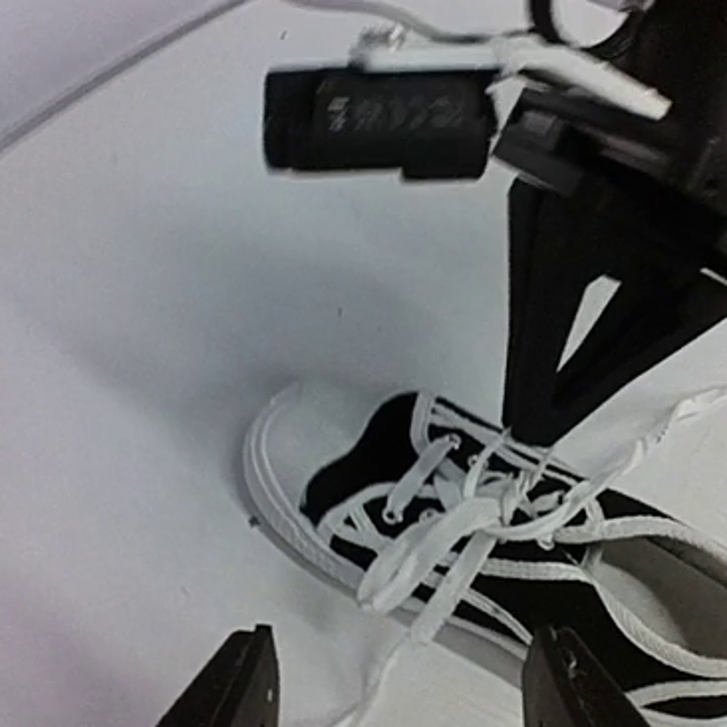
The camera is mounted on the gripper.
the shoe at (455, 525) left/right of gripper:
right
TCP to the shoe at (455, 525) along tool axis (mm):
98
